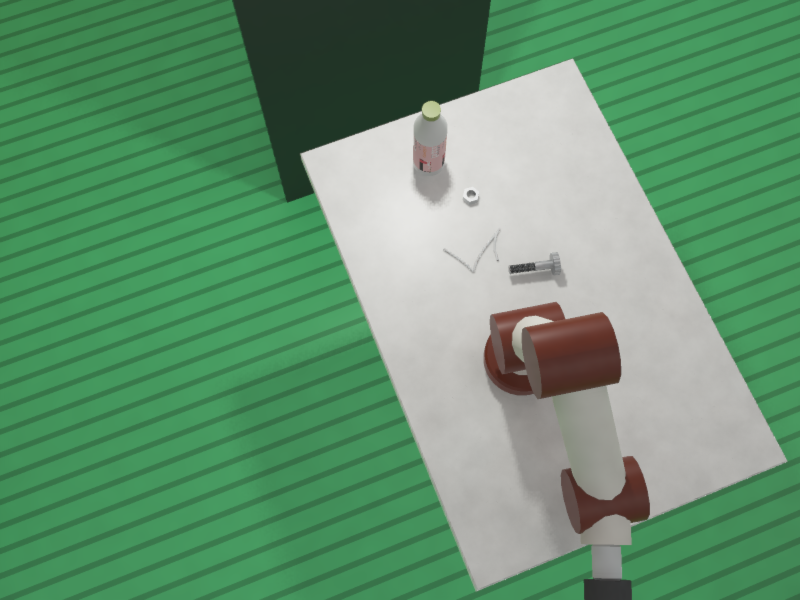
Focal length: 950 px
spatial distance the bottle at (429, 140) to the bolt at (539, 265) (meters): 0.28
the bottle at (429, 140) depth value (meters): 1.57
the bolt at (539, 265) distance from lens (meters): 1.60
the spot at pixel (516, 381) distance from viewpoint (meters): 1.52
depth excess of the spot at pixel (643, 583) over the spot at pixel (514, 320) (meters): 0.87
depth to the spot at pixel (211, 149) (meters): 2.69
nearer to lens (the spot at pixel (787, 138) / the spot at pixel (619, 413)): spot at pixel (619, 413)
